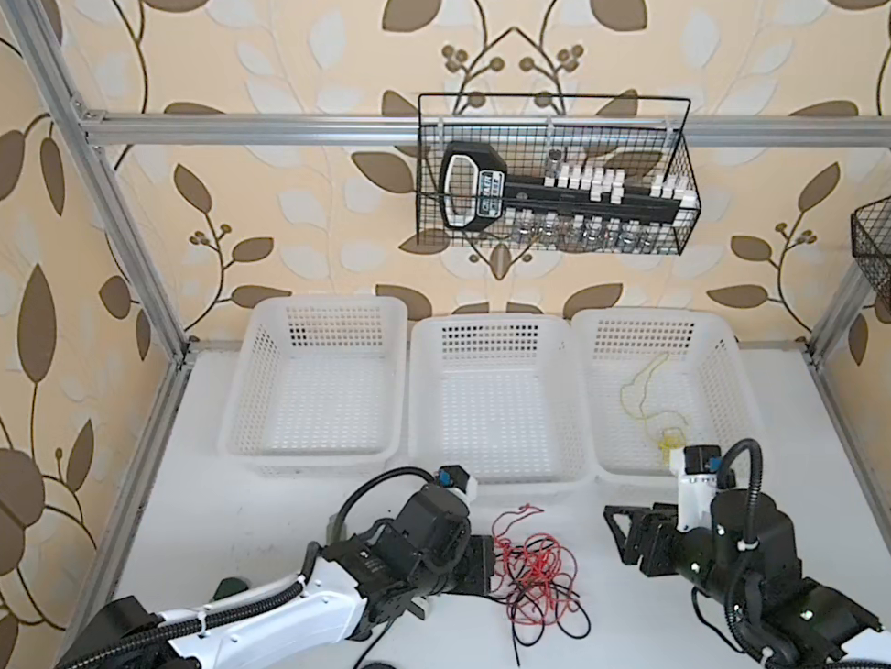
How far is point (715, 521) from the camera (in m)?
0.609
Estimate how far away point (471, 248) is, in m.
1.108
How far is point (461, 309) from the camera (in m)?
1.195
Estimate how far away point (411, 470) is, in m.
0.805
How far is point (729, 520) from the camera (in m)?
0.607
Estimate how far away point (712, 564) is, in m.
0.639
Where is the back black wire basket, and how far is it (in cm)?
(549, 174), 83.1 cm
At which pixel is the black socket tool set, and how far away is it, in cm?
(587, 204), 83.7 cm
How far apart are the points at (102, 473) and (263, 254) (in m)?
0.426
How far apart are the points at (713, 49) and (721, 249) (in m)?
0.325
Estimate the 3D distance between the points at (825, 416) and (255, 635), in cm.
100.4
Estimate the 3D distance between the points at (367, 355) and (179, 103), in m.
0.475
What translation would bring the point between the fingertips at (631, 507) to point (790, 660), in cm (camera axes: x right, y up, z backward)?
7.1, -9.5, 24.3
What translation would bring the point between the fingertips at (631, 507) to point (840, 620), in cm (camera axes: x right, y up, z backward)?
11.7, -6.4, 23.5
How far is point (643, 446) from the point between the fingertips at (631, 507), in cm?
28.8
